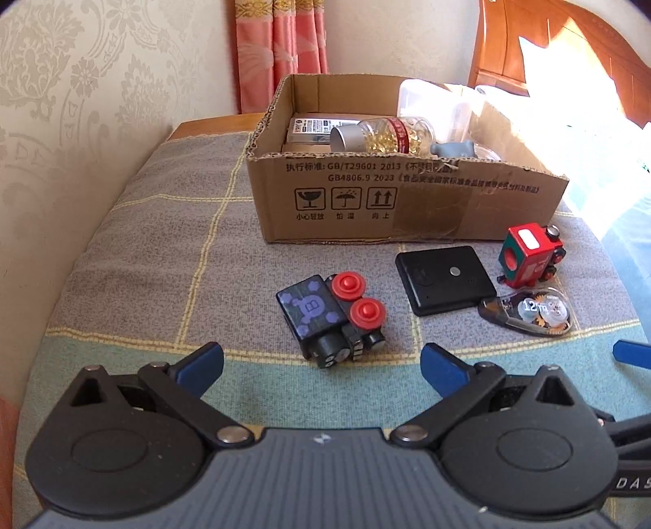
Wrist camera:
### Could you estimate how far point (332, 406) is from the camera?
The camera is 158 millimeters from point (332, 406).

### Point (191, 36) or point (72, 177): which one is farther away from the camera?
The more distant is point (191, 36).

### Distance between point (332, 406) and point (268, 234) please
Roughly 130 millimeters in a straight line.

### For point (268, 234) and point (213, 199), whose distance to the camera is larger?
Point (213, 199) is farther.

### How far back from point (359, 381) is point (496, 97) along the optical axis?
My estimate is 734 millimeters.

